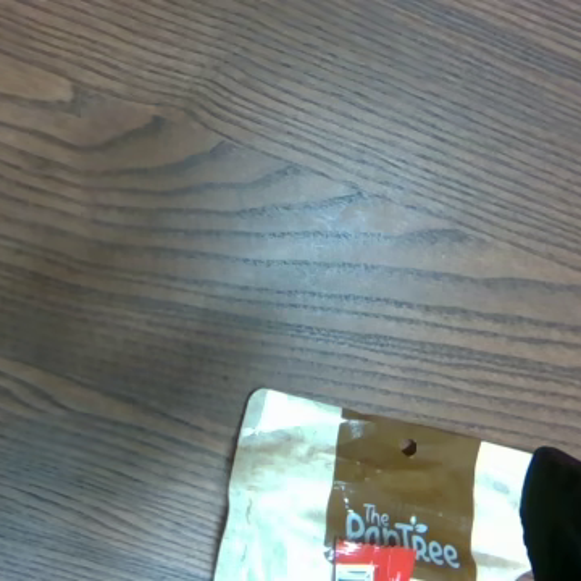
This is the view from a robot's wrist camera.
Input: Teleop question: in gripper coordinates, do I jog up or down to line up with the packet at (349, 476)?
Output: down
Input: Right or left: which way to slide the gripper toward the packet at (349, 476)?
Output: right
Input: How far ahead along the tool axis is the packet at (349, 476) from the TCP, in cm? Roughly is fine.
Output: around 11 cm
